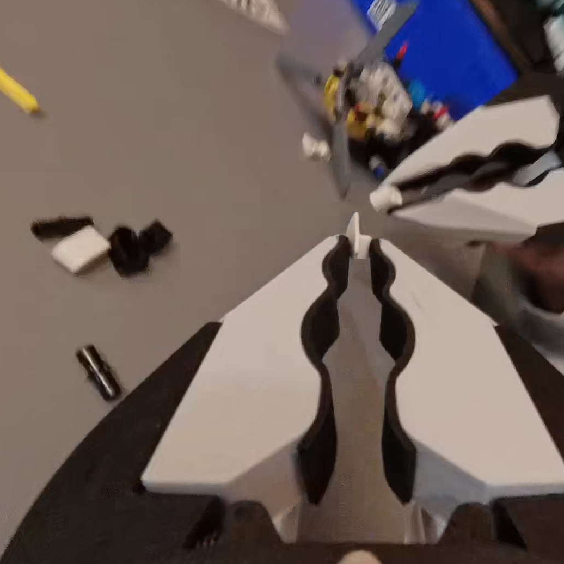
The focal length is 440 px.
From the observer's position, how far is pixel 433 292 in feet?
0.33

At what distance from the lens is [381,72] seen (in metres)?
0.30

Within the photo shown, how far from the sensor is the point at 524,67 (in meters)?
1.45

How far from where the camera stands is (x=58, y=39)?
0.20 meters

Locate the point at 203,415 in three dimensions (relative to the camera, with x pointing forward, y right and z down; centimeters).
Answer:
(7.8, -1.1, 2.2)

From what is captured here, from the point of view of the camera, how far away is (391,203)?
0.547ft

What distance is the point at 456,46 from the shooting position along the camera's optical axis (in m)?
0.48

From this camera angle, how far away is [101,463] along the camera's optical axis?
74 mm

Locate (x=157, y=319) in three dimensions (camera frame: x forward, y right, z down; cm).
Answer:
(15.8, -3.7, 1.2)

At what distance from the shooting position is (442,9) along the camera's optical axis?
0.48m

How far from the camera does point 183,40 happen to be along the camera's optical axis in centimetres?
25.7

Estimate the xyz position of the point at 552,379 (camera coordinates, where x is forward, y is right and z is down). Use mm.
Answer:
(73, 51, 18)
